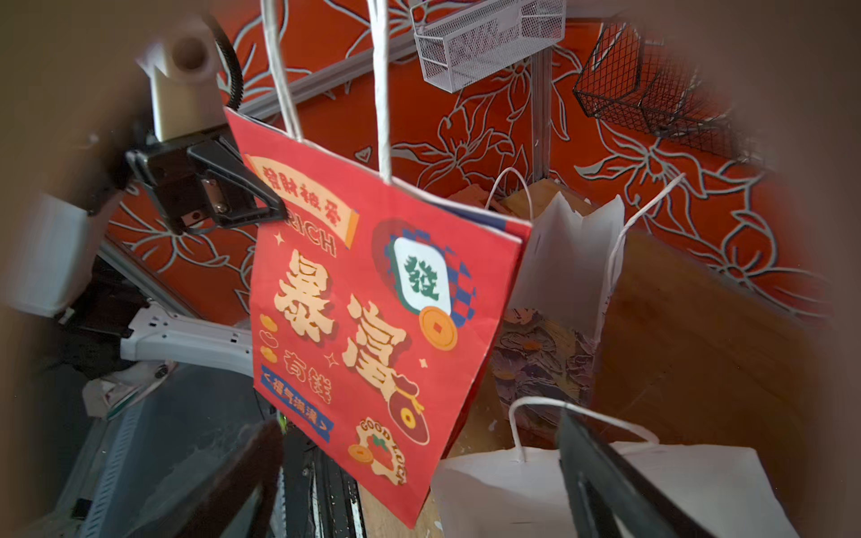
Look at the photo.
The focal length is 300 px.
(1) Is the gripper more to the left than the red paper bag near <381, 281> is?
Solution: no
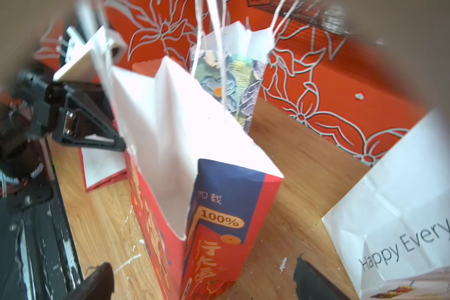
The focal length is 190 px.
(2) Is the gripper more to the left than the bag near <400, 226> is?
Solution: yes
